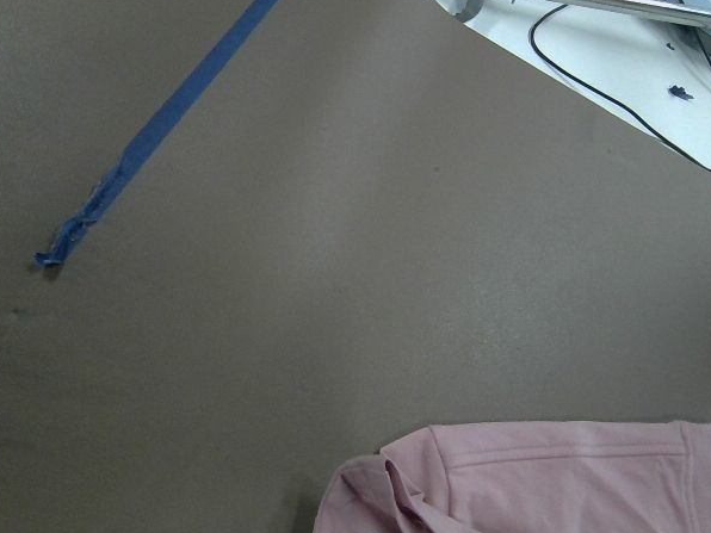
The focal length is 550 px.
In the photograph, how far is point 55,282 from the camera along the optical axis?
0.667 feet

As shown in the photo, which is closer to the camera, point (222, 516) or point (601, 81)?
point (222, 516)

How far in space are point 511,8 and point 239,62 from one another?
387 mm

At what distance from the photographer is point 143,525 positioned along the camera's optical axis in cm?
17.9

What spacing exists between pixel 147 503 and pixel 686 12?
25.93 inches

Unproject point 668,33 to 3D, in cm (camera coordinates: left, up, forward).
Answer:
(-36.1, 26.8, 63.4)

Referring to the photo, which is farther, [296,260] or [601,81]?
[601,81]

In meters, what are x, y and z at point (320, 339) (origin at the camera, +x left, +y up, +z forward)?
(0.014, -0.030, 0.226)

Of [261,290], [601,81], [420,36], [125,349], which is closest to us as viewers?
[125,349]

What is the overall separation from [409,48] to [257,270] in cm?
17.0

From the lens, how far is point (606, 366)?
26.6 cm

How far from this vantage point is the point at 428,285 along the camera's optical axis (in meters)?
0.25

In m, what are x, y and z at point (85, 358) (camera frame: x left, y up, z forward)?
(0.095, -0.032, 0.196)

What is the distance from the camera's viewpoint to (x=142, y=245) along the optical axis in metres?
0.22

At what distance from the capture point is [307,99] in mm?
278

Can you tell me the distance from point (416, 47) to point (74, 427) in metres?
0.26

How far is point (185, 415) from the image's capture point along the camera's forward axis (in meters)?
0.20

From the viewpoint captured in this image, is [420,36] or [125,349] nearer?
[125,349]

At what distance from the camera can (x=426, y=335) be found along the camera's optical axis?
24.2cm

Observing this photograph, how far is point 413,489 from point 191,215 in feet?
0.46

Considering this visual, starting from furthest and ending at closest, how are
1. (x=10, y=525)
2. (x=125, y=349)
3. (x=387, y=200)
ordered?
(x=387, y=200) > (x=125, y=349) > (x=10, y=525)

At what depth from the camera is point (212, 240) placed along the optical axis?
23.0 cm

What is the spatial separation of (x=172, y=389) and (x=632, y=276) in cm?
24.0
